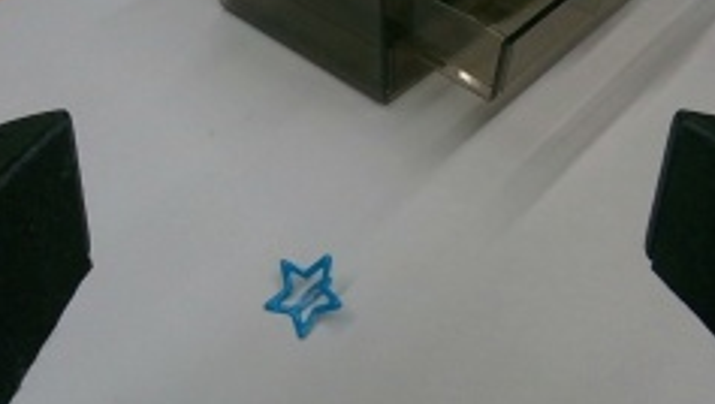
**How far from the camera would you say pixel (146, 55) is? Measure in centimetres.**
Pixel (146, 55) sits about 36.0cm away.

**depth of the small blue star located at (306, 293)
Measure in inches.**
Estimated at 10.1in.

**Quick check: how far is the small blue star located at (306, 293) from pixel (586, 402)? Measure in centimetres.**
Close to 10.6cm.

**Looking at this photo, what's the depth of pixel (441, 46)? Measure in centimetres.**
Estimated at 27.8cm.

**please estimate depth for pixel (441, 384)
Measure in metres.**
0.231m.

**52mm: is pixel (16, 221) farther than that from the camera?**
yes

